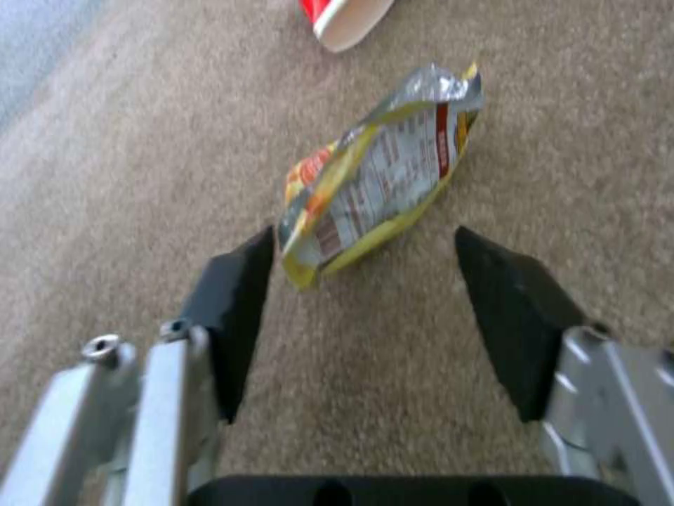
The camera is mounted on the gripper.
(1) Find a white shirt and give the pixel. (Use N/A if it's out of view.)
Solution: N/A
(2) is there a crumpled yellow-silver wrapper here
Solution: yes
